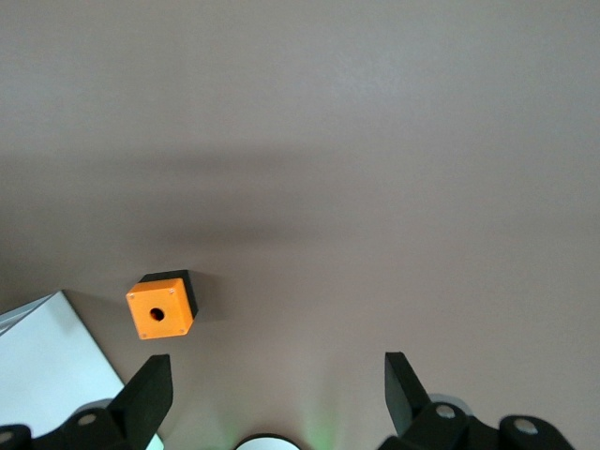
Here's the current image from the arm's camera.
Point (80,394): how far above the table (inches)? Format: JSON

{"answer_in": 3.5}

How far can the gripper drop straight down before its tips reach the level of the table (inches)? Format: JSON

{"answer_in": 14.8}

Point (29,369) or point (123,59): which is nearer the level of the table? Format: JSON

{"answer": "point (123,59)"}

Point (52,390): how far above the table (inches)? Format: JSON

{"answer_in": 4.7}

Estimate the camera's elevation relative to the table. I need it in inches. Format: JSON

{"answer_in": 20.2}

